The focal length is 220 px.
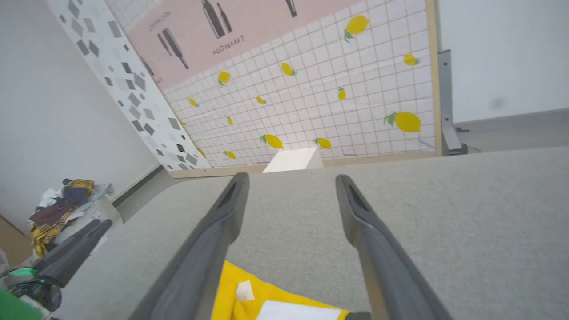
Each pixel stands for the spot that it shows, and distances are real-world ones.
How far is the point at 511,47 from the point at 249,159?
1153 millimetres

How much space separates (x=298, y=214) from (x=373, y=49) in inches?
24.19

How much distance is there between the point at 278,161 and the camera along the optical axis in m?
1.04

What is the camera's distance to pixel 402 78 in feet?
2.32

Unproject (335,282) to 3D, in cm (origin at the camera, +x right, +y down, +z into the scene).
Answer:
(5.5, 13.3, 23.4)

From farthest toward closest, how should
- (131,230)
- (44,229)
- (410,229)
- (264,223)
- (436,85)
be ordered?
(44,229) → (436,85) → (131,230) → (264,223) → (410,229)

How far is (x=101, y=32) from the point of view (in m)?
1.14

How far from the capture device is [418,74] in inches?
26.78

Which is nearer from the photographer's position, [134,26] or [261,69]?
[261,69]

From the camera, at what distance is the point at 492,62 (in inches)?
27.59

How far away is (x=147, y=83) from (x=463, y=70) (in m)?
1.48

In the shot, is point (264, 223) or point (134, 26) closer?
point (264, 223)

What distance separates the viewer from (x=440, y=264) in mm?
211

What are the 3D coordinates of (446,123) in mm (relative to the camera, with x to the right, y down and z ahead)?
(599, -130, 801)

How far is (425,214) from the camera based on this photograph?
0.27 m

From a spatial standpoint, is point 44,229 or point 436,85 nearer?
point 436,85

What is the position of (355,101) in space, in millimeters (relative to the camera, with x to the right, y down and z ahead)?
(262, -214, 812)

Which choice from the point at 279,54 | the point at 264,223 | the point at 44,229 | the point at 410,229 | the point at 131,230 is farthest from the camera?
the point at 44,229

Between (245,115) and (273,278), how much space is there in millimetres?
901

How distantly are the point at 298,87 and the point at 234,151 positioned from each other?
0.57 m

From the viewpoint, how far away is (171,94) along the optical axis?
120.3cm

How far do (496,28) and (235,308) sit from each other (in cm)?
100.1

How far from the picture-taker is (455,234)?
0.23 meters
